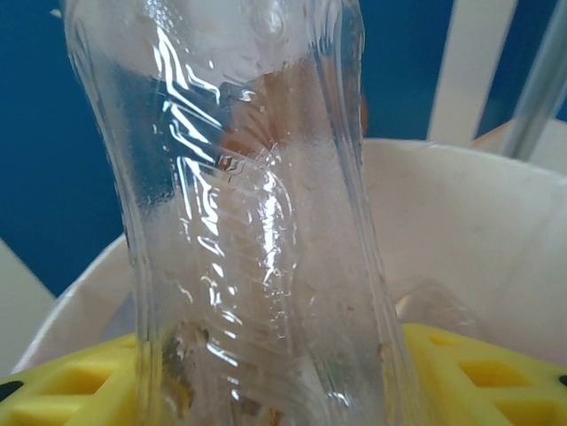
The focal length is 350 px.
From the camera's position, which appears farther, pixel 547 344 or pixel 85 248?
pixel 85 248

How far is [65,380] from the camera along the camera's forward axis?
0.223 feet

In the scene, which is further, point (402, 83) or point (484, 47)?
point (484, 47)

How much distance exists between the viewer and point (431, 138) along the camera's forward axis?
16.64 inches

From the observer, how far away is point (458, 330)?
214mm

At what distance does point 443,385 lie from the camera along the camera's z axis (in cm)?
6.6

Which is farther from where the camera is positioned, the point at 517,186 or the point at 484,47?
the point at 484,47

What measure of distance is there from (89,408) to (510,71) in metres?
0.547

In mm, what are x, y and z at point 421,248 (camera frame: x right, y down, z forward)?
(87, 23, 221)

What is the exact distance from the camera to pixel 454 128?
441 millimetres

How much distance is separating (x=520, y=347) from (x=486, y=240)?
0.065 metres

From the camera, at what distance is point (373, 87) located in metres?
0.316

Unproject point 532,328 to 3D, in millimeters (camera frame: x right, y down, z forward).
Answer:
(141, 66, 195)

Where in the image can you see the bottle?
(257, 221)

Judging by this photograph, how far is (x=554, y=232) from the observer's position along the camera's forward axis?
175 millimetres

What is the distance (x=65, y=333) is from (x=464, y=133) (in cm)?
48.9

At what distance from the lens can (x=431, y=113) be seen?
1.288 ft
